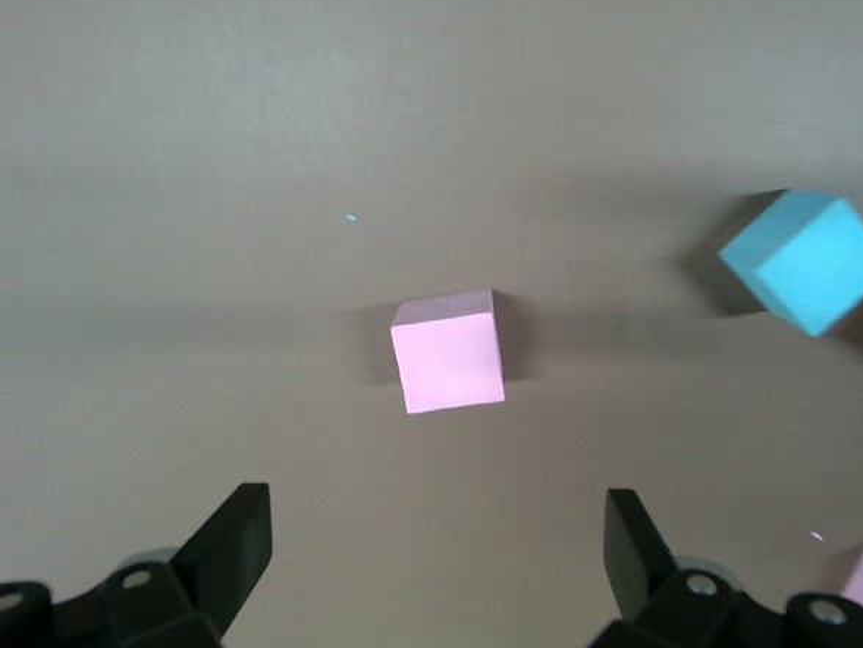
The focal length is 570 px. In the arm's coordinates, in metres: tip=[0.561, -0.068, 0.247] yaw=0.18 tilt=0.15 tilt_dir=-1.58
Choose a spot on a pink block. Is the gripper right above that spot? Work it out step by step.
Pink block: at (445, 338)
Spot straight below the gripper: (465, 332)
Gap right in the image ≈ -0.013 m
Gap up in the image ≈ -0.004 m
Image right, in the arm's axes = (cos(yaw), sin(yaw)) = (cos(0.18), sin(0.18)) = (0.984, 0.179)
Image up, in the arm's axes = (-sin(yaw), cos(yaw)) = (-0.179, 0.984)
Move = gap right * image right + gap up * image up = -0.013 * (0.984, 0.179) + (-0.004) * (-0.179, 0.984) = (-0.012, -0.006) m
Goal = tip + move = (0.561, -0.068) + (-0.012, -0.006) = (0.549, -0.074) m
Distance to move = sqrt((-0.012)^2 + (-0.006)^2) = 0.013 m
Lined up (within 0.02 m)? 0.013 < 0.02, so yes
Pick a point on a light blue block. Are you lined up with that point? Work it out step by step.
Light blue block: at (807, 257)
Spot straight below the gripper: (465, 332)
Gap right in the image ≈ 0.201 m
Gap up in the image ≈ 0.043 m
Image right, in the arm's axes = (cos(yaw), sin(yaw)) = (cos(0.18), sin(0.18)) = (0.984, 0.179)
Image up, in the arm's axes = (-sin(yaw), cos(yaw)) = (-0.179, 0.984)
Move = gap right * image right + gap up * image up = 0.201 * (0.984, 0.179) + 0.043 * (-0.179, 0.984) = (0.190, 0.078) m
Goal = tip + move = (0.561, -0.068) + (0.190, 0.078) = (0.751, 0.010) m
Distance to move = sqrt(0.190^2 + 0.078^2) = 0.205 m
Lined up (within 0.02 m)? 0.205 >= 0.02, so no
